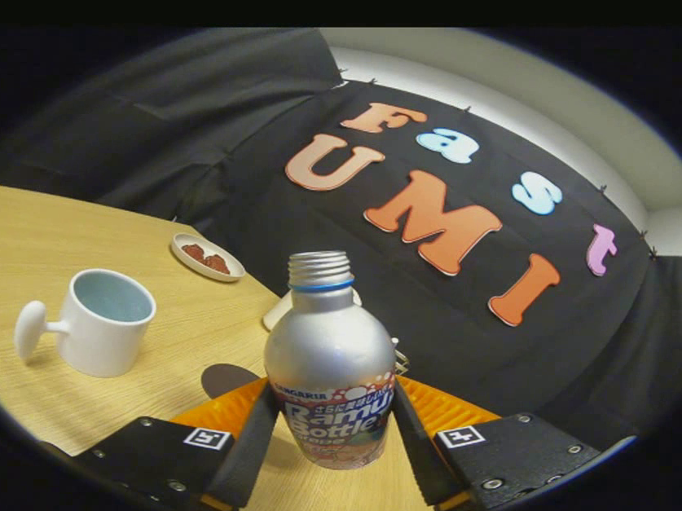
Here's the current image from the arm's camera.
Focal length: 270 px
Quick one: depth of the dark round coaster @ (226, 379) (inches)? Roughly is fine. approx. 11 inches
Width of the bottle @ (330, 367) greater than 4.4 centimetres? yes
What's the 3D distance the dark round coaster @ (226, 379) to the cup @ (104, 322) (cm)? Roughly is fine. approx. 20 centimetres
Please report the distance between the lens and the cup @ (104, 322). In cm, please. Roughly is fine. approx. 11 centimetres
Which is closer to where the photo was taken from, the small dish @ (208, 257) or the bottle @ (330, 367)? the bottle
